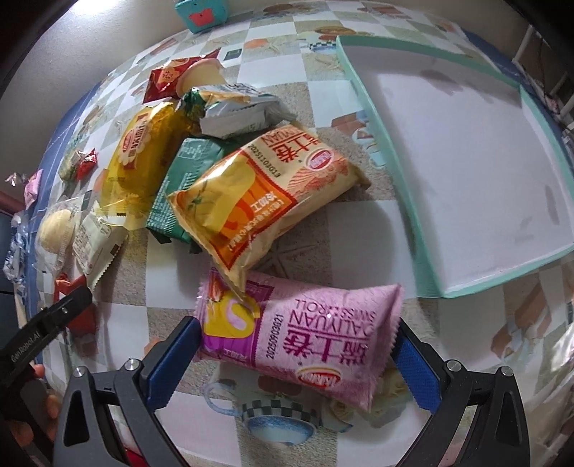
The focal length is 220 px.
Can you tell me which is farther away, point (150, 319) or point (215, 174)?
point (150, 319)
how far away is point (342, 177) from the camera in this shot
roughly 10.2 centimetres
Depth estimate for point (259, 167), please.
roughly 9.2 centimetres
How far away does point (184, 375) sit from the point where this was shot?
roughly 12.2 centimetres
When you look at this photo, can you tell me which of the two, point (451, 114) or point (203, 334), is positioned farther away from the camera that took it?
point (451, 114)
